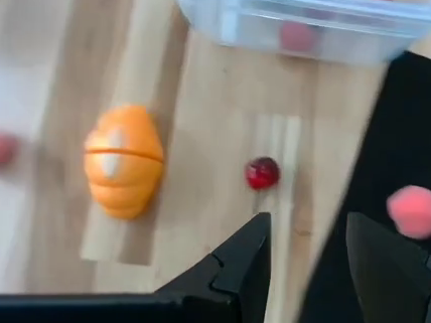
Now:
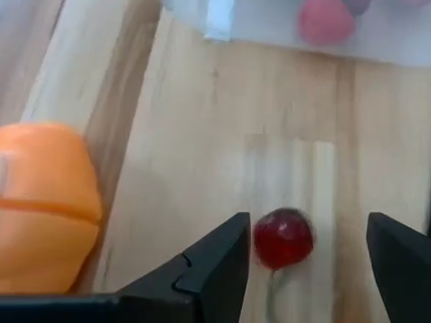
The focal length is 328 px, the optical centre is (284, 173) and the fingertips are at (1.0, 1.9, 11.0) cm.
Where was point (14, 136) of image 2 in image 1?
[120, 116]
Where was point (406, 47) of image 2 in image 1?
[353, 52]
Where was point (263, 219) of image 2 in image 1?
[251, 162]
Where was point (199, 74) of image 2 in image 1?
[216, 70]
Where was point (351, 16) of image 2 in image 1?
[314, 33]
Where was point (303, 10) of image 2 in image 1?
[281, 29]
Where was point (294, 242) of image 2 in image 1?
[269, 175]
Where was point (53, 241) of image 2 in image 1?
[145, 170]
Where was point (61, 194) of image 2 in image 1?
[146, 147]
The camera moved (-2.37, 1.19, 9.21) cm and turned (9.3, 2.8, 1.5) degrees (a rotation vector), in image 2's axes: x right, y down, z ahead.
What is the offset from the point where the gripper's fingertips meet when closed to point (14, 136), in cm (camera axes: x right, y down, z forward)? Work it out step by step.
In image 1: (120, 116)
Lens distortion: small
With the camera's turn undone = (120, 116) rotated by (-9.3, -2.8, -1.5) degrees = (101, 174)
Parallax in x = 101 - 14 = 87 px
Pixels from centre = 101 - 284 = -183 px
Depth = (focal length * move right - pixels from centre * move ahead) / parallax = (328 * (-2.37) - (-183) * 9.21) / 87 = (-777.36 - (-1685.43)) / 87 = 908.07 / 87 = 10.4 cm
Right of the camera: about -8.7 cm
Down from the camera: about -1.2 cm
Offset = (right, down, depth) - fingertips = (-8.7, -1.2, 10.4) - (1.0, 1.9, 11.0) = (-9.7, -3.1, -0.6) cm
Between the fingers? no
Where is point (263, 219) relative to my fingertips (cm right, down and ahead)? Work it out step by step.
In image 1: (251, 162)
Lens distortion: small
With the camera's turn undone = (251, 162) rotated by (-9.3, -2.8, -1.5) degrees = (235, 217)
Parallax in x = 235 - 263 = -28 px
Pixels from centre = 235 - 284 = -49 px
Depth = (focal length * move right - pixels from centre * move ahead) / parallax = (328 * (-2.37) - (-49) * 9.21) / (-28) = (-777.36 - (-451.29)) / (-28) = -326.07 / (-28) = 11.6 cm
Right of the camera = (x - centre x) * depth / focal length = (263 - 284) * 11.6 / 328 = -0.7 cm
Down from the camera = (y - centre y) * depth / focal length = (219 - 173) * 11.6 / 328 = 1.6 cm
Offset = (right, down, depth) - fingertips = (-0.7, 1.6, 11.6) - (1.0, 1.9, 11.0) = (-1.7, -0.3, 0.6) cm
Between the fingers? maybe
